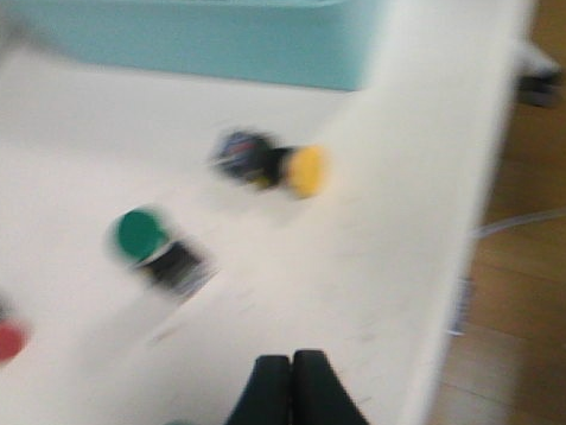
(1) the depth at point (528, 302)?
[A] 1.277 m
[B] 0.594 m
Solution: A
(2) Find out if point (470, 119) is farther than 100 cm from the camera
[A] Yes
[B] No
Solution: B
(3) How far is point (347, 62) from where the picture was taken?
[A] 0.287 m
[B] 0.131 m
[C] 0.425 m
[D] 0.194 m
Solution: C
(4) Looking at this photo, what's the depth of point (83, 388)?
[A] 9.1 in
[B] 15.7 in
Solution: B
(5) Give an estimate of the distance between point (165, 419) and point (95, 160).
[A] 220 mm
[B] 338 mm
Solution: A
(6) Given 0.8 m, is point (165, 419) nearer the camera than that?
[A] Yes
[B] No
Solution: A
